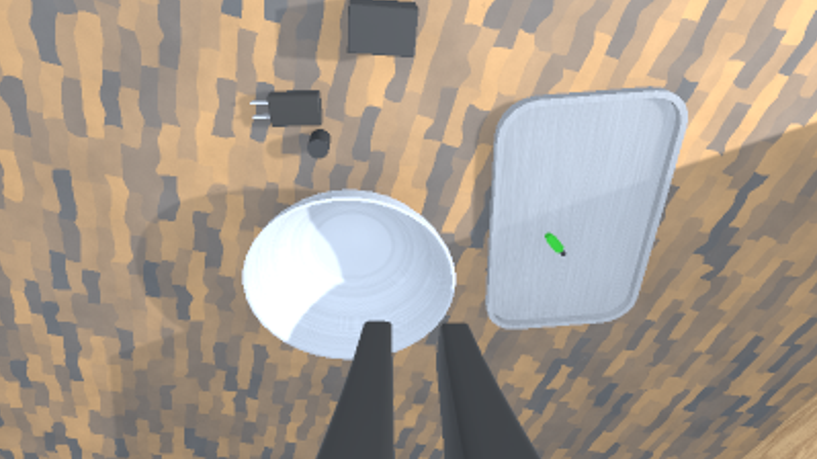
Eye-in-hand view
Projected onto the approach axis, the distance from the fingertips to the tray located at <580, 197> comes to 33cm.
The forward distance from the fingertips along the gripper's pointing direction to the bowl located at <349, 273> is 32cm.
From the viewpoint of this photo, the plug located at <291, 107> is 40cm away.
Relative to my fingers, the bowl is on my left.
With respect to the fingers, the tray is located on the right.
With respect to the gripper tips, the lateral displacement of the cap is 7cm to the left.
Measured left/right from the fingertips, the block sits 1cm to the left.
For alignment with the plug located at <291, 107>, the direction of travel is left.
